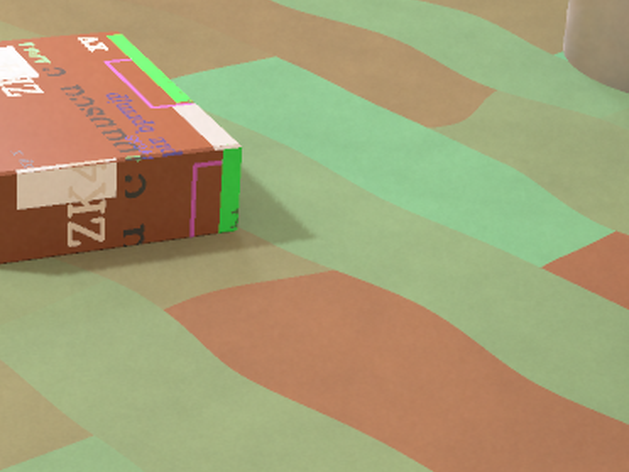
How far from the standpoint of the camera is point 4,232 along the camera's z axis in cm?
53.1

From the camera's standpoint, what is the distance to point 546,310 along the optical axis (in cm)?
53.2

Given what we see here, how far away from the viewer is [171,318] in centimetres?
51.4

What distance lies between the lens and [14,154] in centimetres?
53.5

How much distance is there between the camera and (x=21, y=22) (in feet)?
2.321

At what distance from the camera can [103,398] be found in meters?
0.476

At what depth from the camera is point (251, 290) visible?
20.93 inches
